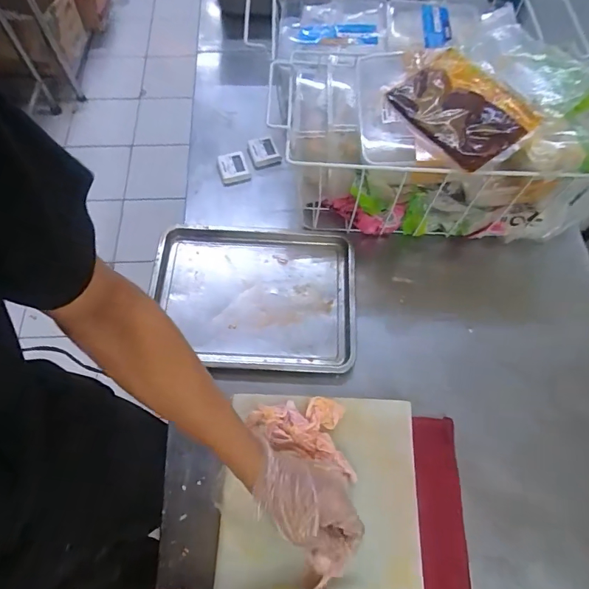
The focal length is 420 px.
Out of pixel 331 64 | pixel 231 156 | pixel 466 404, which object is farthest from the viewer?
pixel 231 156

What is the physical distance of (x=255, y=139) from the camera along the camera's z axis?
0.810m

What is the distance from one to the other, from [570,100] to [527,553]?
1.913ft

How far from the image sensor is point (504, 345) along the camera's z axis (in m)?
0.654

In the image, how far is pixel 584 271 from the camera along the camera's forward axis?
2.170 ft

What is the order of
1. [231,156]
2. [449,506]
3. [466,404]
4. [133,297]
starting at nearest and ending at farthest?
[133,297], [449,506], [466,404], [231,156]

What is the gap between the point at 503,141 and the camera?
21.57 inches

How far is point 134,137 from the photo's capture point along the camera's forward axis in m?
1.930

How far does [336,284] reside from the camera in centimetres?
69.7

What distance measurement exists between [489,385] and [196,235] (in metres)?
0.522

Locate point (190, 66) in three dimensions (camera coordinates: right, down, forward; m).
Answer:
(-0.490, -1.076, 2.005)

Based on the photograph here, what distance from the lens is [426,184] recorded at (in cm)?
63.2

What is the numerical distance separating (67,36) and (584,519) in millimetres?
2442

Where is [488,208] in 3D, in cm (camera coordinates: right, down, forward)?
(30.3, -13.4, 66.0)

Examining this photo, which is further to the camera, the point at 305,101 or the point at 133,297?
the point at 305,101

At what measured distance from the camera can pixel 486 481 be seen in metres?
0.585

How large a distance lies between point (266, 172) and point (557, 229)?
1.642ft

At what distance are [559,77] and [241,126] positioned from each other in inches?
21.18

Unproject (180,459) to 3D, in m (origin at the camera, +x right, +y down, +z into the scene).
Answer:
(-0.153, 0.221, 0.568)

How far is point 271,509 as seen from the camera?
17.45 inches

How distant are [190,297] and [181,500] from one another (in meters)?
0.295

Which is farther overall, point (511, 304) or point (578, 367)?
point (511, 304)

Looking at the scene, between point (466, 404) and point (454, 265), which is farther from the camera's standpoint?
point (454, 265)
